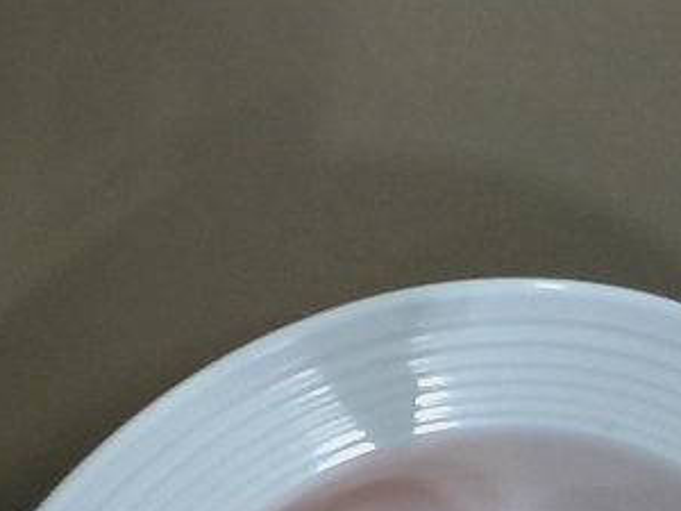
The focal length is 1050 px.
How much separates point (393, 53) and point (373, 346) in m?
0.065

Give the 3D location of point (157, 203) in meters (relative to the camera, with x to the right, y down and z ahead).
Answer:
(-0.037, -0.010, 0.210)

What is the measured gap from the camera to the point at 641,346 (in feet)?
0.659

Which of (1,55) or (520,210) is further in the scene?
(520,210)

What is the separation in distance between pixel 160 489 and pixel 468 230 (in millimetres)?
86

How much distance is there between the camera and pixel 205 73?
20.8cm

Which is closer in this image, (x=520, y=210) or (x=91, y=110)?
(x=91, y=110)

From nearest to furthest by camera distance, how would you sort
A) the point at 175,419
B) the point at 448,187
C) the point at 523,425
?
the point at 175,419 < the point at 523,425 < the point at 448,187

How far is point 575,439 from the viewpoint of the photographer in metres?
0.206

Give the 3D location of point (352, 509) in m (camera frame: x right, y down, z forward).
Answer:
(0.002, 0.048, 0.206)

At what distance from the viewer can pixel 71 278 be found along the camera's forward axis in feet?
0.682

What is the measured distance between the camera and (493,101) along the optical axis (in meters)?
0.224

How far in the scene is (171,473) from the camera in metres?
0.183

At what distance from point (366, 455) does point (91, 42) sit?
9.5 cm

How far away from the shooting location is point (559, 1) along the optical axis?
0.223m

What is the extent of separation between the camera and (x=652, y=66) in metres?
0.231

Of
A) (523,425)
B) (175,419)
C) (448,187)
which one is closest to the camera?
(175,419)

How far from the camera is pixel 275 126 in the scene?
0.213 meters

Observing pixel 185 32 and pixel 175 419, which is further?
pixel 185 32

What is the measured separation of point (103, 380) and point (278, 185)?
0.053 m

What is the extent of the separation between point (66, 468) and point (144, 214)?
5.3 centimetres

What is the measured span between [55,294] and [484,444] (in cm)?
8.8

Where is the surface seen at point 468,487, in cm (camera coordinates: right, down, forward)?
(2.5, 4.4, 21.1)
